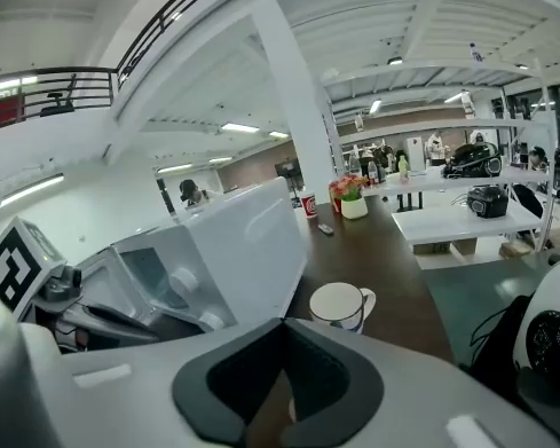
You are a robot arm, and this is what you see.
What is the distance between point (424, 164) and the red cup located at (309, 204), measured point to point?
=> 558.4 cm
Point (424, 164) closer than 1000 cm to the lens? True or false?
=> True
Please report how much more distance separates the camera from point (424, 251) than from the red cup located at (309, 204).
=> 54.4 cm
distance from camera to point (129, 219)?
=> 276.2 cm
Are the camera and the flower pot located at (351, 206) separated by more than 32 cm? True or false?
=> True
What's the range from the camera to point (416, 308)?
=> 23.2 cm
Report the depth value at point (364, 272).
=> 37.5 cm
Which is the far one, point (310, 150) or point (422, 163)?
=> Point (422, 163)
